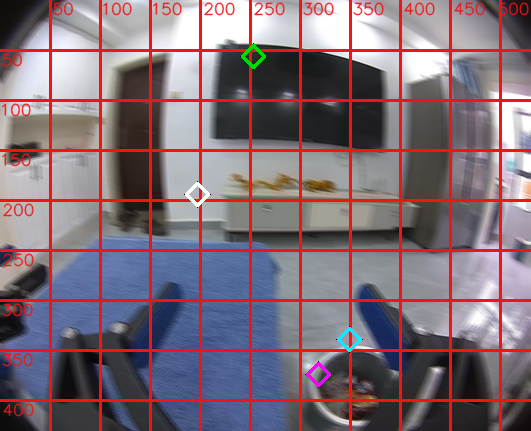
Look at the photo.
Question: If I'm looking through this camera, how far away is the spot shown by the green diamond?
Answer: 1.26 meters.

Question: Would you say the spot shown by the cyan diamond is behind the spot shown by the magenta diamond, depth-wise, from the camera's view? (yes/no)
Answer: Yes.

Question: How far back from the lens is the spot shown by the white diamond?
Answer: 1.73 meters.

